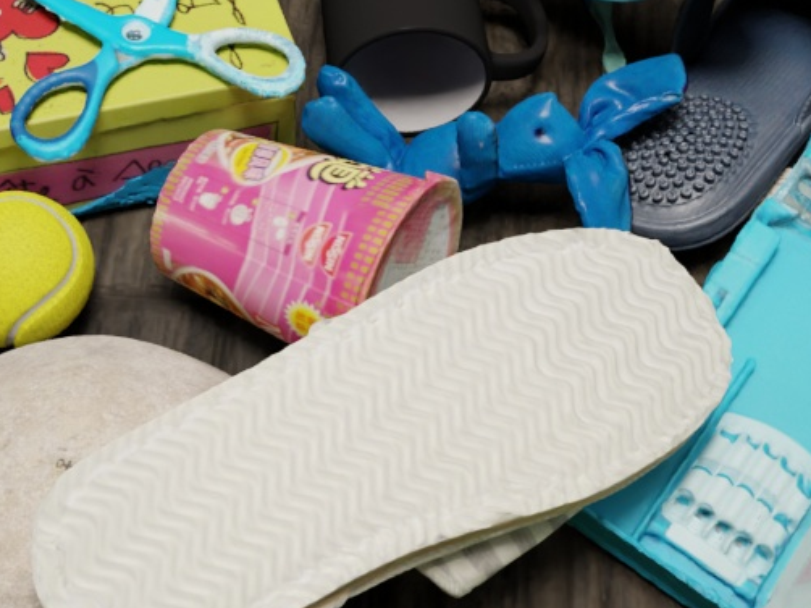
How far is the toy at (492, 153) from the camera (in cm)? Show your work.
Opposite edges: (302, 109), (682, 97)
Physical size ≈ 17.4 cm
Size in the image = √((682 - 302)² + (109 - 97)²) = 380 px
Focal length ≈ 1480 px
Distance = focal length × physical size / size in the image = 1480 × 17.4 / 380 = 67.8 cm
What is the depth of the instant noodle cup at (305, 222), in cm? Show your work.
Opposite edges: (162, 190), (455, 252)
Physical size ≈ 12.9 cm
Size in the image = √((455 - 162)² + (252 - 190)²) = 299 px
Distance = focal length × physical size / size in the image = 1480 × 12.9 / 299 = 63.9 cm
